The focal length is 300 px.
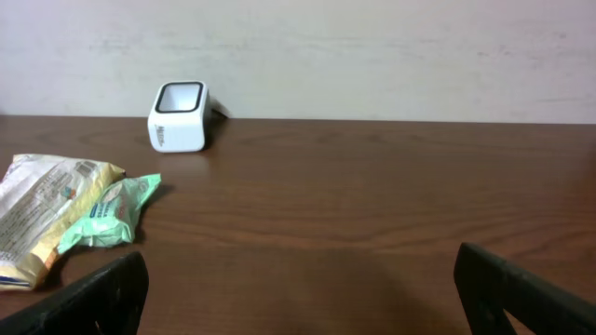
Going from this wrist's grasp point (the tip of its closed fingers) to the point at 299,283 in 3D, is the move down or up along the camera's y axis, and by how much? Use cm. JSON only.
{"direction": "down", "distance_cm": 7.4}

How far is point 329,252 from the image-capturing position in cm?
31.1

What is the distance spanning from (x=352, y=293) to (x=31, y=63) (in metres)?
0.734

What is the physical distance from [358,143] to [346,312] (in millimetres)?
310

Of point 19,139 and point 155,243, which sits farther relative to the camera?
point 19,139

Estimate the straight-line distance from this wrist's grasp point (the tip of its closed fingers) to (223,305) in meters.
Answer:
0.199

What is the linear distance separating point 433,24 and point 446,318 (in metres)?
0.456

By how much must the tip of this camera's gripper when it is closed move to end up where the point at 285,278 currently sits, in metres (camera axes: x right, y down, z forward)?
(-0.009, 0.072, 0.190)

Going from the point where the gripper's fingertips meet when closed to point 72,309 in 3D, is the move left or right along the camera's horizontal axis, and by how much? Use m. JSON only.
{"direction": "left", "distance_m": 0.048}

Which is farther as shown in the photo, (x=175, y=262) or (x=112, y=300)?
(x=175, y=262)

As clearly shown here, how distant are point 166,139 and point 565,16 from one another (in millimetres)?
667

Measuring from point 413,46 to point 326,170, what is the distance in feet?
0.917

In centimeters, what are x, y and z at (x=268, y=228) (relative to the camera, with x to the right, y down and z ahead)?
(-3.0, 7.1, 34.3)

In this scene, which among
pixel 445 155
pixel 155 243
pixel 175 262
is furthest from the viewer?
pixel 445 155

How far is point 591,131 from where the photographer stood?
535 mm

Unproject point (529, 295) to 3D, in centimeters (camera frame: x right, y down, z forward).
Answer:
(5.1, 2.8, 6.5)

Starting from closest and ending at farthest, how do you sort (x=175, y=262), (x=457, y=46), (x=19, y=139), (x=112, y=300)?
(x=112, y=300), (x=175, y=262), (x=457, y=46), (x=19, y=139)

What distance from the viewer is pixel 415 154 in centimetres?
47.9

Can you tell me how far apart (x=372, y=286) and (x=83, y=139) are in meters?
0.559

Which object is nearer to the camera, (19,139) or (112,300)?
(112,300)

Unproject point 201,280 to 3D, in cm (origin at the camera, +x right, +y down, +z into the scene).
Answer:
(-8.9, 10.8, 28.5)

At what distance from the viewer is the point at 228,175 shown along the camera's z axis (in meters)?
0.438

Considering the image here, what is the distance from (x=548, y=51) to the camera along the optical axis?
1.663 feet

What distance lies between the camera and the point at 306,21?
1.693 feet

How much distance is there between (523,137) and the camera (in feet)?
1.714

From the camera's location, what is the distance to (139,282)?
0.289 feet

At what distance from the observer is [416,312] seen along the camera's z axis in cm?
25.3
